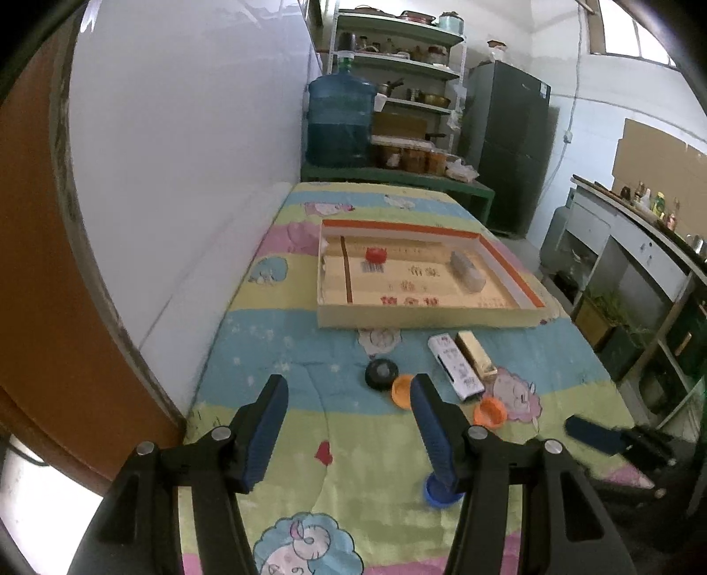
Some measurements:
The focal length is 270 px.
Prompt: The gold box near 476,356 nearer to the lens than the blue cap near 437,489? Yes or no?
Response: no

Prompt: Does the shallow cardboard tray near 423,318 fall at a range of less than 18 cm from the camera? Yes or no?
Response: no

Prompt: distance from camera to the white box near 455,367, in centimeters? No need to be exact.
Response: about 24 cm

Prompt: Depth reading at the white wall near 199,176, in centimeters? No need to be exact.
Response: about 20 cm

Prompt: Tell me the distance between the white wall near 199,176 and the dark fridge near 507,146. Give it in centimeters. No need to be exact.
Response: about 225 cm

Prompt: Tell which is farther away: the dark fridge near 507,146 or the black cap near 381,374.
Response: the dark fridge

